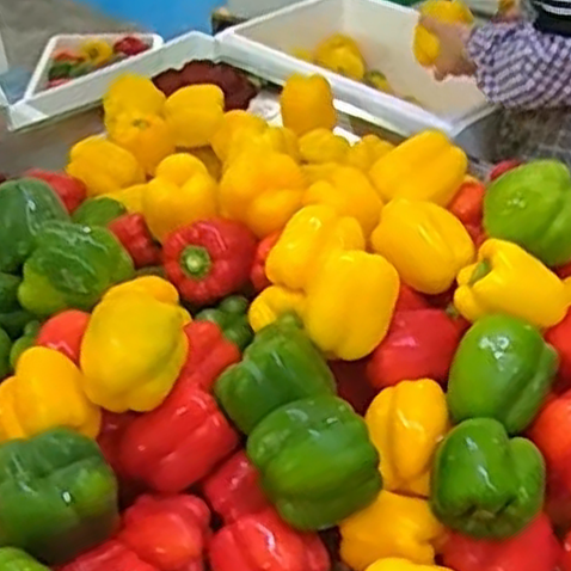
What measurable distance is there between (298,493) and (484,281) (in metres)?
0.237

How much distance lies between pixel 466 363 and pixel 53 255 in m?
0.405

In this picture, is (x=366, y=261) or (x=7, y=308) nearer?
(x=366, y=261)

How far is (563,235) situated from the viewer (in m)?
0.805

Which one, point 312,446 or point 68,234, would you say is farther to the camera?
point 68,234

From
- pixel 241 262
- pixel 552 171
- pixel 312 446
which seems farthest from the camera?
pixel 241 262

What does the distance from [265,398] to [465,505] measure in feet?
0.597

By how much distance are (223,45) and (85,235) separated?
0.844 m

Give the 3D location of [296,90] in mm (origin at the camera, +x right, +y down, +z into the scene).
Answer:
(18, -288, 1353)

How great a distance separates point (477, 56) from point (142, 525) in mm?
851

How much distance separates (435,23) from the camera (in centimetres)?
136.5

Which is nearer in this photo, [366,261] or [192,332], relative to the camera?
[366,261]

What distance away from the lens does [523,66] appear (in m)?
1.190

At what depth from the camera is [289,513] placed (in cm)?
67.0

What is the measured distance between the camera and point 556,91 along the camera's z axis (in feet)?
3.953

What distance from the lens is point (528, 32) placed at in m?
1.172

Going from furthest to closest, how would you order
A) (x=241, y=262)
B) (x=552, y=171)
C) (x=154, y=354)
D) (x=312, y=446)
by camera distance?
(x=241, y=262) → (x=552, y=171) → (x=154, y=354) → (x=312, y=446)

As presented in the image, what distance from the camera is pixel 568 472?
0.658 metres

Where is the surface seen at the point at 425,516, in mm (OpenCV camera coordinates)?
(112, 185, 689)

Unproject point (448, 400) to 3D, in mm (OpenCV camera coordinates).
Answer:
(134, 95, 716)

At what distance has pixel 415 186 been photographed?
0.915 metres

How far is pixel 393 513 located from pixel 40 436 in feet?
0.909

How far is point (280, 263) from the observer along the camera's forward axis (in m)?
0.817
